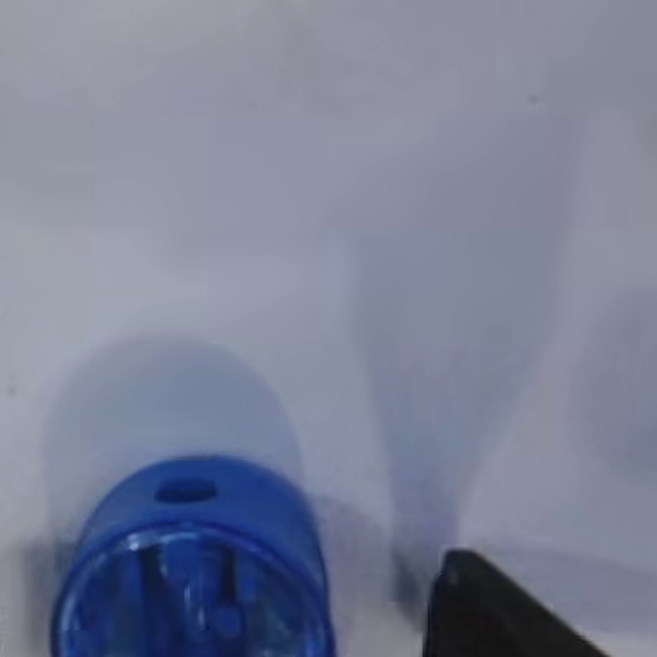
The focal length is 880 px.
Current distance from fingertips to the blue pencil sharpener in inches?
The blue pencil sharpener is 0.4 inches away.
